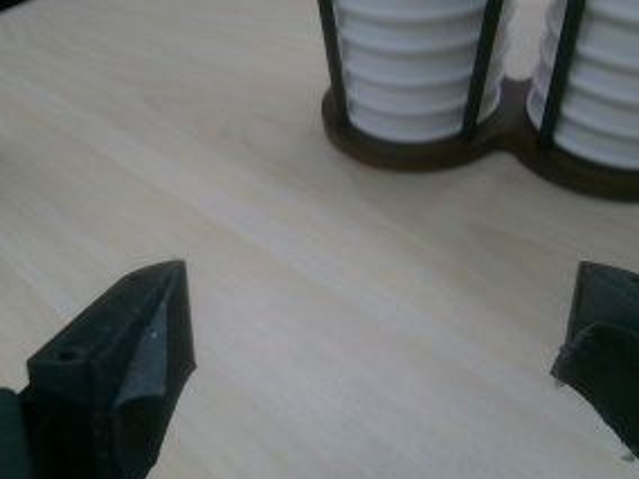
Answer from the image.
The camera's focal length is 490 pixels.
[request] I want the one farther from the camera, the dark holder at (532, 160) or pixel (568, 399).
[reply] The dark holder at (532, 160)
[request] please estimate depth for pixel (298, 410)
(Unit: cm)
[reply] 17.1cm
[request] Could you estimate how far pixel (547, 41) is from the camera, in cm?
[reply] 21.0cm
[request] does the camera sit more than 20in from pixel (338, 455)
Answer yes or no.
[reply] No
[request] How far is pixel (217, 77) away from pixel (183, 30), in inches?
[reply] 4.1in
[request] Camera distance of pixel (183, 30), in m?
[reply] 0.425m
